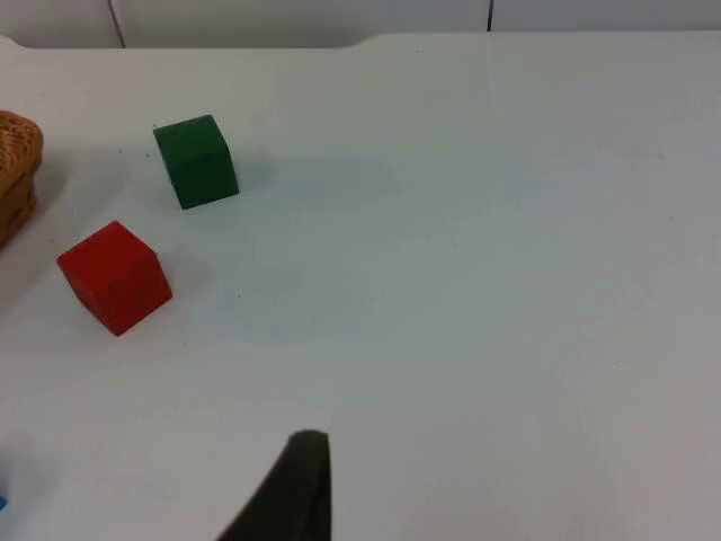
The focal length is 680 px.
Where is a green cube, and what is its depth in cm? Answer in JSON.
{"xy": [194, 149], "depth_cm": 54.4}
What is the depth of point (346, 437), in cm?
43.4
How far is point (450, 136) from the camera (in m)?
0.62
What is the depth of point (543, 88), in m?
0.66
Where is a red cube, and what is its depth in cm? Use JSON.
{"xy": [114, 273], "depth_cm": 46.3}
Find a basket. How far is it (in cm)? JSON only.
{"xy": [20, 135], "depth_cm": 54.3}
